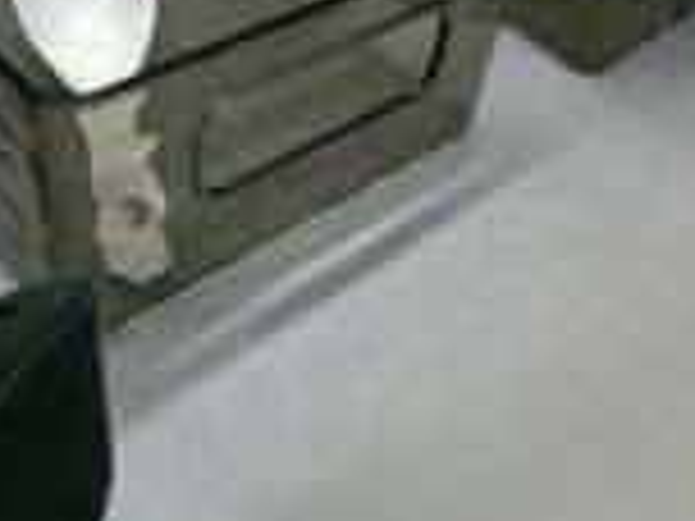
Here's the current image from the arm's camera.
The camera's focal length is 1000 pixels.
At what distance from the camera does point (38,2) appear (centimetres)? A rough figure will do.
31 centimetres.

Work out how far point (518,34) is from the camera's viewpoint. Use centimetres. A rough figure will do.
37 centimetres.

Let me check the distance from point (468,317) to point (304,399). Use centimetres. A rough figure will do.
5 centimetres.

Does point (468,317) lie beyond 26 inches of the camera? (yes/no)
No.

